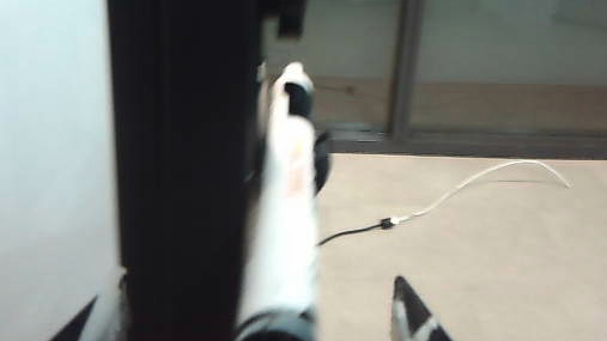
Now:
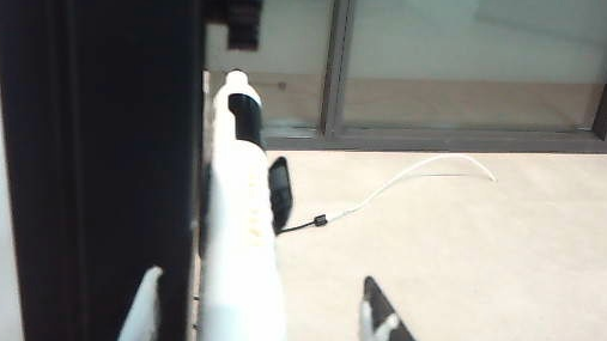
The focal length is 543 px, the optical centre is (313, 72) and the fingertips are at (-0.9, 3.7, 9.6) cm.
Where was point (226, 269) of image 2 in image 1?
[272, 215]
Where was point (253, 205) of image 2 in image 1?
[297, 167]
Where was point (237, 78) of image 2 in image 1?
[293, 69]
